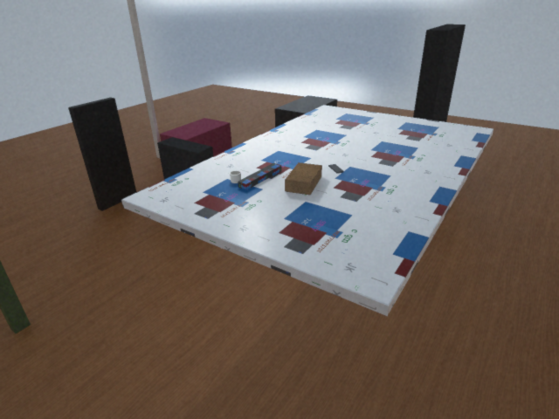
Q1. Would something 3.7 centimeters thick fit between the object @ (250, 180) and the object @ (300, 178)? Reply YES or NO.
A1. YES

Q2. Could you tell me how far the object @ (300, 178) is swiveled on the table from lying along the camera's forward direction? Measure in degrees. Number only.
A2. 20

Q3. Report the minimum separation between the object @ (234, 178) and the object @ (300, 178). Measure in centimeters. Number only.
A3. 15.5

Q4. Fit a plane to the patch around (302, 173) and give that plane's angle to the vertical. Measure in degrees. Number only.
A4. 90

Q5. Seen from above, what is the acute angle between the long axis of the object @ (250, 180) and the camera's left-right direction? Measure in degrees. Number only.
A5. 53

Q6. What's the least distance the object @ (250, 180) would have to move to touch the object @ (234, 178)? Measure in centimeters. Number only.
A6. 2.0

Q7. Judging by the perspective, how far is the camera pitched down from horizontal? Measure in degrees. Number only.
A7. 30

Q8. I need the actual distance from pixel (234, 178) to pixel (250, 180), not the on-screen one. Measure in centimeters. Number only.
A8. 5.6

